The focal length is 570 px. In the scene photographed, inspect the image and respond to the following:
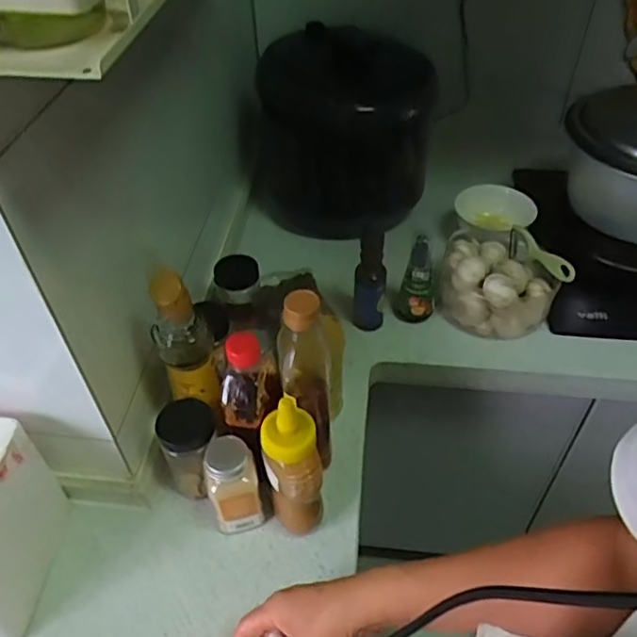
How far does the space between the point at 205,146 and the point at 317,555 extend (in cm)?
66.2

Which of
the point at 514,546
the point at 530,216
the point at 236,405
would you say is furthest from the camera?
the point at 530,216

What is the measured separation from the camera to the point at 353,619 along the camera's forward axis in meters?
0.441

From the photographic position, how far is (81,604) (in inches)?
22.34

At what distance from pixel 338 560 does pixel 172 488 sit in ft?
0.659

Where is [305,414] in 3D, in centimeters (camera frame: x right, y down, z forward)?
(-1.2, 9.0, 53.9)

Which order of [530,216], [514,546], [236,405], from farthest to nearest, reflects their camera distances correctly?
[530,216] > [236,405] > [514,546]

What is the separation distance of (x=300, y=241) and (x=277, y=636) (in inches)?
25.02

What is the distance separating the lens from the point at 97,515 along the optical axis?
0.632 metres

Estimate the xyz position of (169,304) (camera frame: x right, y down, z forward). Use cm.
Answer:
(-14.0, -1.3, 53.8)

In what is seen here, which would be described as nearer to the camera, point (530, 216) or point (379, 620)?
point (379, 620)

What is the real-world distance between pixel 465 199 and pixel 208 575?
0.642 m

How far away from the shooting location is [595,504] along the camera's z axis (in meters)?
1.011

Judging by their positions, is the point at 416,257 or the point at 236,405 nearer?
the point at 236,405

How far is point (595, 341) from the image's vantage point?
0.796 meters

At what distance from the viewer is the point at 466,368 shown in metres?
0.778

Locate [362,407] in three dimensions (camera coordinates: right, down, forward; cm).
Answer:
(5.6, 11.4, 73.4)

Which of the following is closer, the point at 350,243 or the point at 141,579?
the point at 141,579

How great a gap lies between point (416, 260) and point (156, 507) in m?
0.447

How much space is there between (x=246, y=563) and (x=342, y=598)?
176mm

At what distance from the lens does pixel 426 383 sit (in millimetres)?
804

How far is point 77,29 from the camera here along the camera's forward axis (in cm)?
32.6

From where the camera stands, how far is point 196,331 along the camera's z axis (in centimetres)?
58.7
